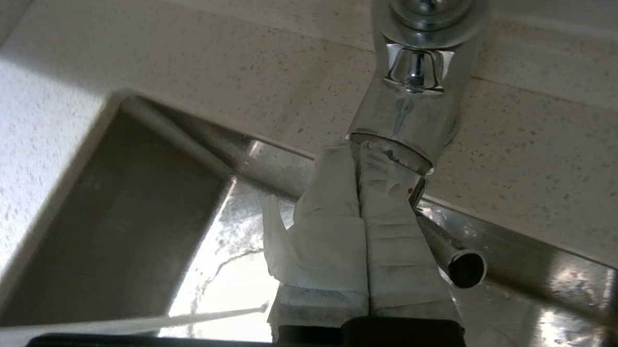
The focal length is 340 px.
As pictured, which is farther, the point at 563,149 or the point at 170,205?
the point at 170,205

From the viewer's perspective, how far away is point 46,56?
32.6cm

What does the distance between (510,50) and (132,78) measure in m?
0.291

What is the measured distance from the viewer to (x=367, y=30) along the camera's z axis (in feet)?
0.823

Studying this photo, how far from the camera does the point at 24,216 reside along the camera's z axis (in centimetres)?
28.2

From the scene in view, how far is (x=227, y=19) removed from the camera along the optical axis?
289 millimetres

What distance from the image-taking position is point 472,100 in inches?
8.74

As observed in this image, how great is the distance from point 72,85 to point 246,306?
0.311m

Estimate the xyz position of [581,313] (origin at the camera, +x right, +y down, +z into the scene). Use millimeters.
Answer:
(283, 146, 339)

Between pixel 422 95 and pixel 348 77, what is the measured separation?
10.0 cm

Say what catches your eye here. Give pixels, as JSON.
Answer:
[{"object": "lever handle", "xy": [449, 252]}]

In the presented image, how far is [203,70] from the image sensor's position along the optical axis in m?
0.282

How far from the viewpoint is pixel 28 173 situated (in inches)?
11.54

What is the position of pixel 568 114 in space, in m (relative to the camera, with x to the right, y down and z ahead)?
(0.162, -0.037, 0.204)

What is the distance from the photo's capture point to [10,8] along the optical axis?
0.344 metres

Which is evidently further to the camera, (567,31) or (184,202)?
(184,202)

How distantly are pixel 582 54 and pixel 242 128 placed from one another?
0.220 metres

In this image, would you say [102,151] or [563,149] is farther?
[102,151]
